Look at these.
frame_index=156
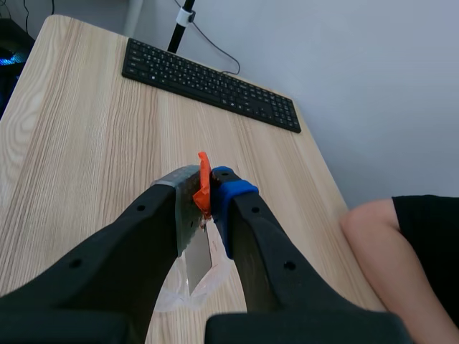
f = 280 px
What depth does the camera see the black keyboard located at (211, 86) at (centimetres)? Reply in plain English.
In this image, the depth of the black keyboard located at (211, 86) is roughly 60.1 centimetres.
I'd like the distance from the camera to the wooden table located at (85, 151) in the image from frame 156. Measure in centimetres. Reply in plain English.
The wooden table located at (85, 151) in the image from frame 156 is at a depth of 37.2 centimetres.
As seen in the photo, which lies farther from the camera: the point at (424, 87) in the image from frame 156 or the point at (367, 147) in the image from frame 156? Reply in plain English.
Comparing the point at (424, 87) in the image from frame 156 with the point at (367, 147) in the image from frame 156, the object at greater depth is the point at (367, 147) in the image from frame 156.
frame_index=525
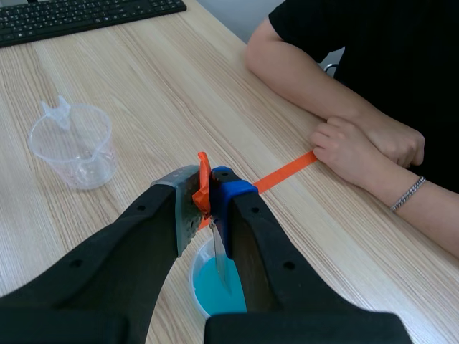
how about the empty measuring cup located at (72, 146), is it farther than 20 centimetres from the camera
yes
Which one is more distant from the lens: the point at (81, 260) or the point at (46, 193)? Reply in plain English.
Of the two, the point at (81, 260) and the point at (46, 193), the farther is the point at (46, 193).
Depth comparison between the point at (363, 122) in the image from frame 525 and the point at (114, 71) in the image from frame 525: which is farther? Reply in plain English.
Looking at the point at (363, 122) in the image from frame 525 and the point at (114, 71) in the image from frame 525, the one further back is the point at (114, 71) in the image from frame 525.
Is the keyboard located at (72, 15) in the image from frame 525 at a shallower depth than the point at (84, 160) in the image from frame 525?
no
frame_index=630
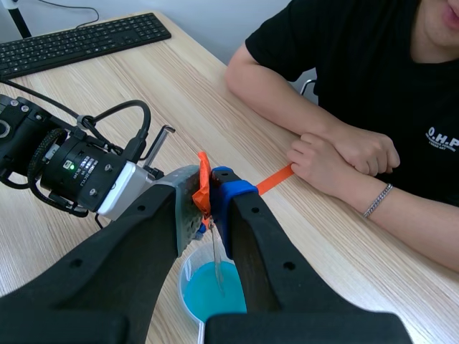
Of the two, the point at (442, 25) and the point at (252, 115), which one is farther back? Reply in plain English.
Comparing how far the point at (442, 25) and the point at (252, 115) are from the camera, the farther is the point at (252, 115).
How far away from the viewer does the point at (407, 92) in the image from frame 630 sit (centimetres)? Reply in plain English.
Looking through the camera, the point at (407, 92) in the image from frame 630 is about 45.1 centimetres away.
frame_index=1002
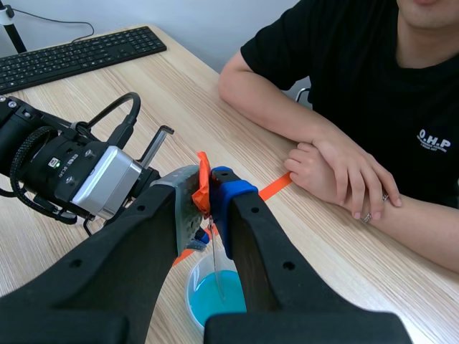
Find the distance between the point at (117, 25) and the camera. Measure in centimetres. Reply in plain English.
Looking through the camera, the point at (117, 25) is about 83.7 centimetres away.
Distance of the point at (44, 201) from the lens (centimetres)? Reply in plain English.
The distance from the camera to the point at (44, 201) is 23.9 centimetres.
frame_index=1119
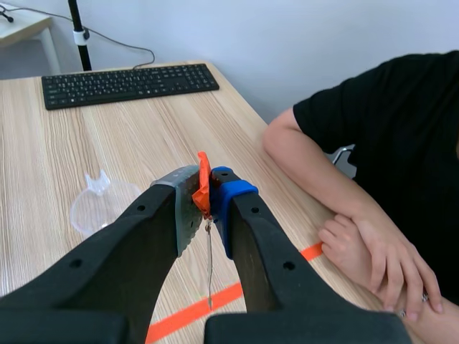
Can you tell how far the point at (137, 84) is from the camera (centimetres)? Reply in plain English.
In camera coordinates, the point at (137, 84) has a depth of 70.2 centimetres.
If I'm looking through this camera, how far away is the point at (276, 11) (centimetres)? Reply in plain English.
The point at (276, 11) lies at roughly 72.5 centimetres from the camera.
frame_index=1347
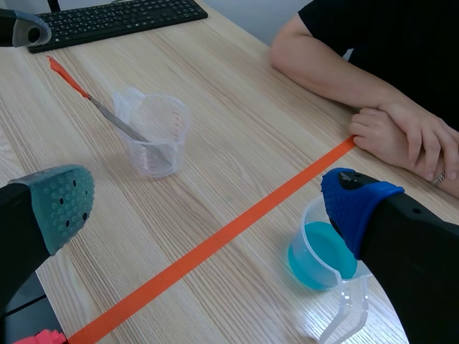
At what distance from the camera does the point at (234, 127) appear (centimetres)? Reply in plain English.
Looking through the camera, the point at (234, 127) is about 48.8 centimetres away.
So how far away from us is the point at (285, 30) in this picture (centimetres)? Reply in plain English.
Measured from the camera, the point at (285, 30) is 57.3 centimetres away.
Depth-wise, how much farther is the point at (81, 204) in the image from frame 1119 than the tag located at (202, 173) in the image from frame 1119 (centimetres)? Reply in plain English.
The depth of the point at (81, 204) in the image from frame 1119 exceeds that of the tag located at (202, 173) in the image from frame 1119 by 25.6 centimetres.
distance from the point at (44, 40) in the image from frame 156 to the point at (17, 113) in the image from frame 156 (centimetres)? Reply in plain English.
The Euclidean distance from the point at (44, 40) in the image from frame 156 to the point at (17, 113) in the image from frame 156 measures 18.2 centimetres.
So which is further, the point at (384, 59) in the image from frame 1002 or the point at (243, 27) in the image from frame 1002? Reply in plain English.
Checking the point at (384, 59) in the image from frame 1002 against the point at (243, 27) in the image from frame 1002, the farther from the camera turns out to be the point at (243, 27) in the image from frame 1002.
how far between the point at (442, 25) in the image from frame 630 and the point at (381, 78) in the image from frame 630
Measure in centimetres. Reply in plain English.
Measured in 3D, the distance from the point at (442, 25) in the image from frame 630 to the point at (381, 78) in the image from frame 630 is 11.4 centimetres.
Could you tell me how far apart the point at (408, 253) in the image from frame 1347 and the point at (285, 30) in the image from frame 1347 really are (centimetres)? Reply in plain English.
From the point at (408, 253) in the image from frame 1347 to the point at (285, 30) in the image from frame 1347 it is 59.2 centimetres.
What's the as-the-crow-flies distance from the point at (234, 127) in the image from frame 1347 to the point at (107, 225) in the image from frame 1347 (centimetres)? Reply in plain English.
The 3D distance between the point at (234, 127) in the image from frame 1347 and the point at (107, 225) in the image from frame 1347 comes to 25.4 centimetres.
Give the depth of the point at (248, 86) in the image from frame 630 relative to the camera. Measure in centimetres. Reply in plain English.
The point at (248, 86) in the image from frame 630 has a depth from the camera of 55.3 centimetres.
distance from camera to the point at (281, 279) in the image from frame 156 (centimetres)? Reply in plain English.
The distance between the lens and the point at (281, 279) in the image from frame 156 is 6.2 centimetres.
